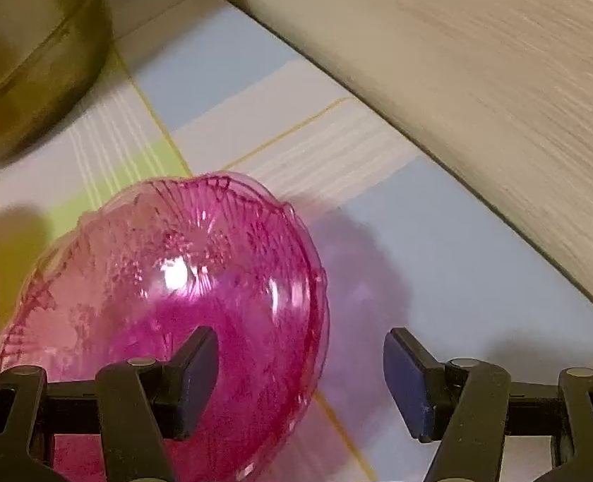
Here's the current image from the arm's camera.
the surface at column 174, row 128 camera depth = 39.3 centimetres
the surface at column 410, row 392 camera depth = 10.5 centimetres
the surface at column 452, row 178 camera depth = 27.9 centimetres
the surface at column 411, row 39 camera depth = 24.5 centimetres
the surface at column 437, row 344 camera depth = 23.0 centimetres
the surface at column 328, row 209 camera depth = 29.6 centimetres
